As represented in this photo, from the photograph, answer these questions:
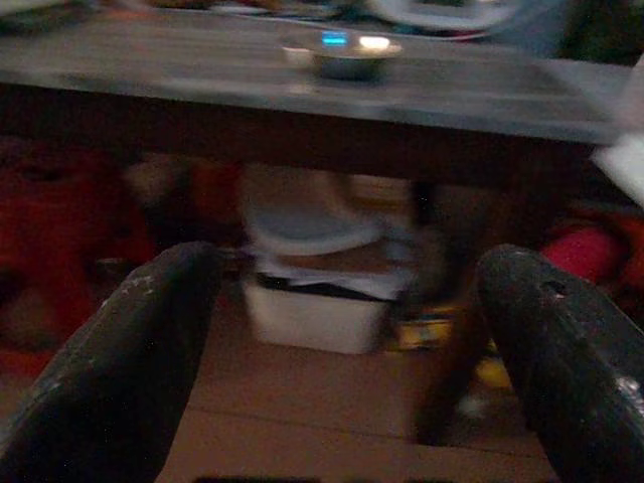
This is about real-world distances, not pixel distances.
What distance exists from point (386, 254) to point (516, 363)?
0.812m

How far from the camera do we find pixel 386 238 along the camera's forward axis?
3.027ft

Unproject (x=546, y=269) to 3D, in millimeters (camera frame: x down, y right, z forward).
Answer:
(6, 45, 83)

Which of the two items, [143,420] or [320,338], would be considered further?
[320,338]

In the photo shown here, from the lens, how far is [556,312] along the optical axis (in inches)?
2.77

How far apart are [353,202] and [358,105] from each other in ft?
1.924

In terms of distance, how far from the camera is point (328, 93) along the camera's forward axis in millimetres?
408

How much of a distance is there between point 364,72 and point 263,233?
510 mm

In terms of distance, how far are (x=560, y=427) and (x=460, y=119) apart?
1.197 ft

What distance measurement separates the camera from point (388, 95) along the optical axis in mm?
420

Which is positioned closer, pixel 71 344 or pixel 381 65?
pixel 71 344

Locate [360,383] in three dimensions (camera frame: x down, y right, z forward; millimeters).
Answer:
(322, 73, 926)

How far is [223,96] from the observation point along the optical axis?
393 mm

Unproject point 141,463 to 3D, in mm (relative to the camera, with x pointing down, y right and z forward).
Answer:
(36, -30, 66)

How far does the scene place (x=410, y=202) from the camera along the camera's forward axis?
1020 mm

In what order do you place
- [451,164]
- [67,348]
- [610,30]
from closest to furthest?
[67,348] < [451,164] < [610,30]

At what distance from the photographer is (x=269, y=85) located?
0.419 m

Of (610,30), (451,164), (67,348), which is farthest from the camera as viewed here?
(610,30)

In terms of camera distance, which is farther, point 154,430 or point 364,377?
point 364,377

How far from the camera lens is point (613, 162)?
0.397 metres

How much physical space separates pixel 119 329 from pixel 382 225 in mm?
902

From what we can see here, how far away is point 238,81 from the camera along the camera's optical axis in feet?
1.381
